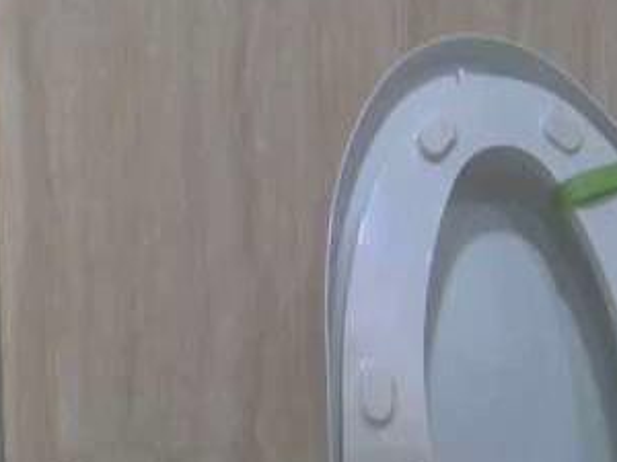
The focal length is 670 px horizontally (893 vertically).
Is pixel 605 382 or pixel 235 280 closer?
pixel 605 382

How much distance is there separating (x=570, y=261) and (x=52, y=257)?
0.660 m

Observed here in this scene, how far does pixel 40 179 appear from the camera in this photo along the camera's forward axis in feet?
3.006

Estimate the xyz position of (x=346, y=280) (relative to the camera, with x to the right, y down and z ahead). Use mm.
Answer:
(33, 37, 662)

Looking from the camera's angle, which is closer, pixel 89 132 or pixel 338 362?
pixel 338 362

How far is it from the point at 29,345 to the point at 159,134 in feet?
0.966

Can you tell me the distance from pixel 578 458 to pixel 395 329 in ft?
0.765

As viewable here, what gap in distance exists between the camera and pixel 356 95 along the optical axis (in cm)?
100.3

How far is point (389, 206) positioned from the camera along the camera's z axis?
0.692 metres

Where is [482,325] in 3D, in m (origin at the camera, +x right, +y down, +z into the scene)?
(0.179, 0.076, 0.735)

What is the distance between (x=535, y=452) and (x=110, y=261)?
57.7 cm

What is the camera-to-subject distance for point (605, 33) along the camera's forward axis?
1.083m

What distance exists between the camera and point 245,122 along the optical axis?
972mm

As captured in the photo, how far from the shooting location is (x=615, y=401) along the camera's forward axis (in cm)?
70.8

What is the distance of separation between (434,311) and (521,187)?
134 millimetres

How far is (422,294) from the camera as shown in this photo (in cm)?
66.9

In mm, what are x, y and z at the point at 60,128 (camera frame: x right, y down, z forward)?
(-356, -111, 923)

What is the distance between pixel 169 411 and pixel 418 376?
16.97 inches

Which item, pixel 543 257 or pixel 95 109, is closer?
pixel 543 257

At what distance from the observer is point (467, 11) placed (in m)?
1.039

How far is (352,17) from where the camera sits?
1.004m
